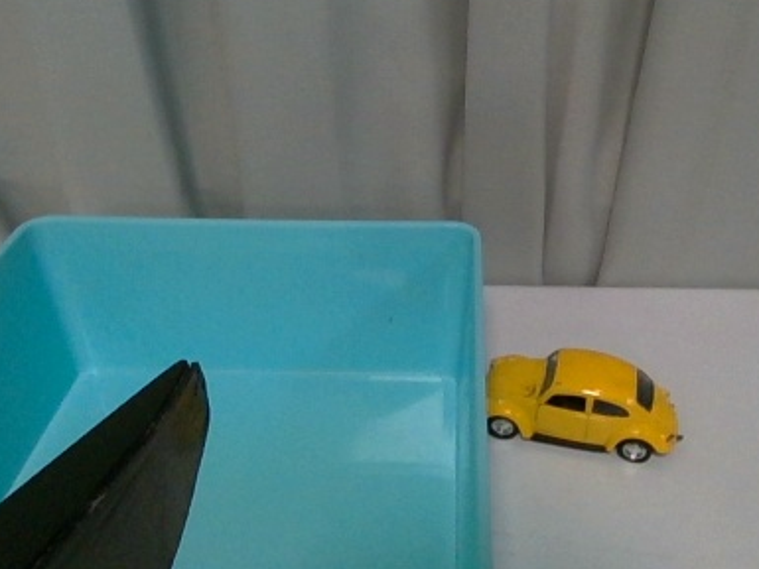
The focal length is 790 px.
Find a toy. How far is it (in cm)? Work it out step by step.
Location: (588, 398)
Opposite edges: (577, 446), (594, 351)
Span in pixels = √((594 − 577)² + (446 − 351)²) = 97 px
True span ≈ 5.0 cm
Depth = focal length × true span ÷ span in pixels = 790 × 5.0 ÷ 97 = 40.7 cm
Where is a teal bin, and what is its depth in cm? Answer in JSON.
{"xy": [334, 546], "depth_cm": 36.7}
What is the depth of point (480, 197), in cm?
49.1
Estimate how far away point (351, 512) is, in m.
0.38
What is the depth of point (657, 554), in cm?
37.0
